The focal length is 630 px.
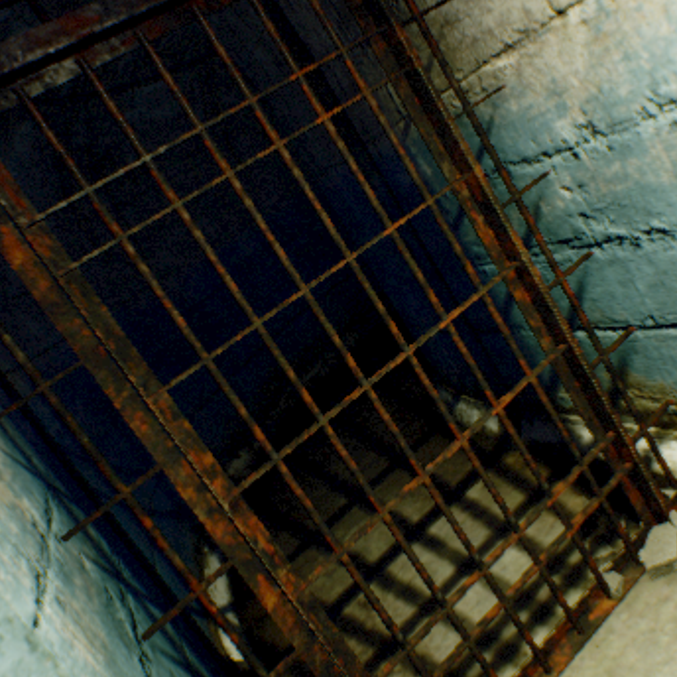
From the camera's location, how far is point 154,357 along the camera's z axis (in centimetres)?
465

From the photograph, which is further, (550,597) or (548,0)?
(550,597)

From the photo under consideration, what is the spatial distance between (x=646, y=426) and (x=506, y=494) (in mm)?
826

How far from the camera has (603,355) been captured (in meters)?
2.05

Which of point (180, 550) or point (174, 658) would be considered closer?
point (174, 658)

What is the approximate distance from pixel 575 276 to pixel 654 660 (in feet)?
3.84

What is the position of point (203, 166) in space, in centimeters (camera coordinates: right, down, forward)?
(-122, -157, 566)

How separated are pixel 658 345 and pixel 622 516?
605 mm

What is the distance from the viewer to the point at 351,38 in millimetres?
2335

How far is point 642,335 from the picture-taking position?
2.09 meters

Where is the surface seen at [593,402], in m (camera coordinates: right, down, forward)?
(0.80, 0.20, 1.98)

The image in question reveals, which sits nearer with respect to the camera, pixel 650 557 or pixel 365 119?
pixel 650 557

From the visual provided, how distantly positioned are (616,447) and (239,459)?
339 cm

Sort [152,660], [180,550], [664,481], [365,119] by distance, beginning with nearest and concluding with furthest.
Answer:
[152,660] → [664,481] → [365,119] → [180,550]

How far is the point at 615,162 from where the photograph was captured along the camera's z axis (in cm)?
176

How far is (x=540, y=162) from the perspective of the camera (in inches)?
77.9

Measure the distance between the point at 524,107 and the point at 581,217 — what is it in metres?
0.39

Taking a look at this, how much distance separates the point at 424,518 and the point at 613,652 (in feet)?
3.95

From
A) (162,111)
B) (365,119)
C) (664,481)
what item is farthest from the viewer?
(162,111)

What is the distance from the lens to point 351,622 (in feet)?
8.67

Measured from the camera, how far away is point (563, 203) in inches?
79.1

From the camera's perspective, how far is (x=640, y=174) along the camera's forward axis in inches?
67.7

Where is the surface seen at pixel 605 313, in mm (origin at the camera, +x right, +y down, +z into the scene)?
(923, -89, 2170)
